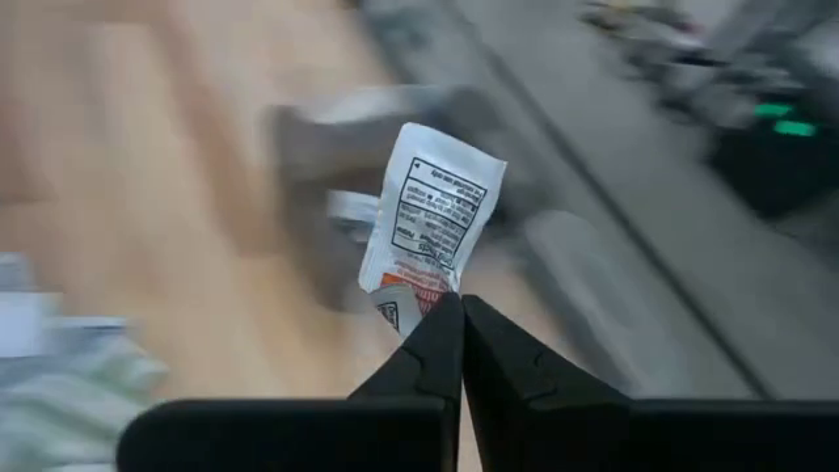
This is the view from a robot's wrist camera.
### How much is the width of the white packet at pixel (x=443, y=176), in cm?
3 centimetres.

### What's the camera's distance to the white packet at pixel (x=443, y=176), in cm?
11 centimetres.

